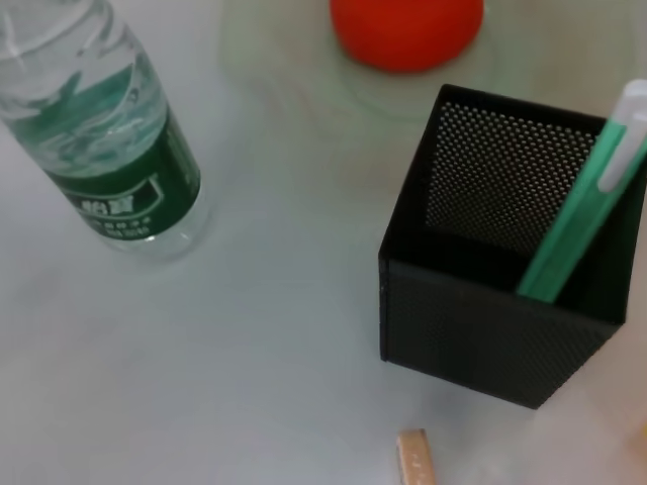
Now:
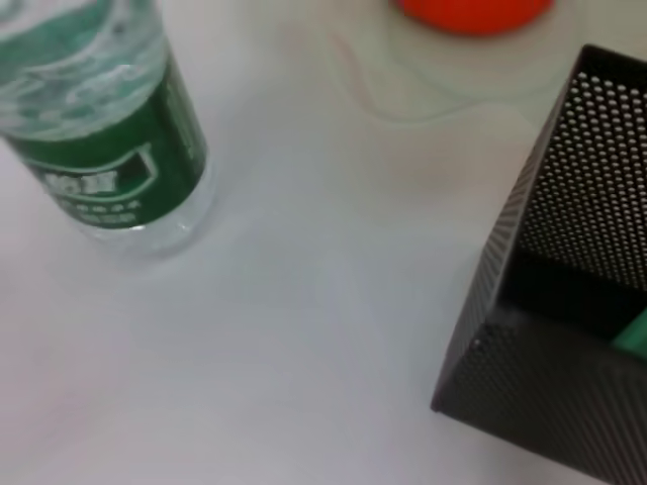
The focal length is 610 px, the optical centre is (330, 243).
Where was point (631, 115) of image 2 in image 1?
[487, 127]
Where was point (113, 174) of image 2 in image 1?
[131, 198]
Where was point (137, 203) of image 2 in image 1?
[149, 219]
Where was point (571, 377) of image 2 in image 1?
[445, 306]
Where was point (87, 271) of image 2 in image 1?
[114, 277]
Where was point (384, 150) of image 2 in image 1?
[342, 167]
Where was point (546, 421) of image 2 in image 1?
[453, 352]
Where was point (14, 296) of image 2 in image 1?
[59, 300]
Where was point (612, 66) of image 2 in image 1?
[464, 96]
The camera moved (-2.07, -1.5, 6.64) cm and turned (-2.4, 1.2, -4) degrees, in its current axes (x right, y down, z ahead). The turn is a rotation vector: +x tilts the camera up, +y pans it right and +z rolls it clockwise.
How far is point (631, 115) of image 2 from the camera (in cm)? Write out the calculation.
Same point in image 1: (487, 127)
Lens distortion: small
Without the rotation = (487, 127) rotated by (2.4, -1.2, 4) degrees = (483, 112)
Shift in x = 483 - 631 = -148 px
Pixels from centre = 483 - 330 = 153 px
Depth = (focal length * move right - pixels from centre * move ahead) / shift = (610 * (-2.07) - 153 * 6.64) / (-148) = (-1262.7 - 1015.92) / (-148) = -2278.62 / (-148) = 15.4 cm
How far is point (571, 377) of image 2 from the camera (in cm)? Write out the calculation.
Same point in image 1: (445, 306)
Lens distortion: small
Without the rotation = (445, 306) rotated by (2.4, -1.2, 4) degrees = (428, 287)
Shift in x = 428 - 571 = -143 px
Pixels from centre = 428 - 330 = 98 px
Depth = (focal length * move right - pixels from centre * move ahead) / shift = (610 * (-2.07) - 98 * 6.64) / (-143) = (-1262.7 - 650.72) / (-143) = -1913.42 / (-143) = 13.4 cm
